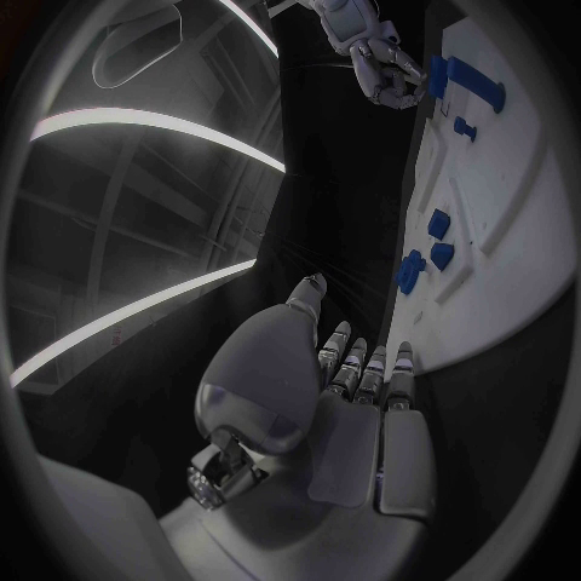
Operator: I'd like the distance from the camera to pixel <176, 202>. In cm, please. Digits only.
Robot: 175
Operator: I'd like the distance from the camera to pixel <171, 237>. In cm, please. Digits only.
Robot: 187
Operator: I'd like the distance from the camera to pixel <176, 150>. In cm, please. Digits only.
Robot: 150
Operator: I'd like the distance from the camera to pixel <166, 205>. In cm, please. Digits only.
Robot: 165
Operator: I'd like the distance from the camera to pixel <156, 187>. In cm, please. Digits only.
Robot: 146
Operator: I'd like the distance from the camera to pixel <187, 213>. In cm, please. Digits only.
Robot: 193
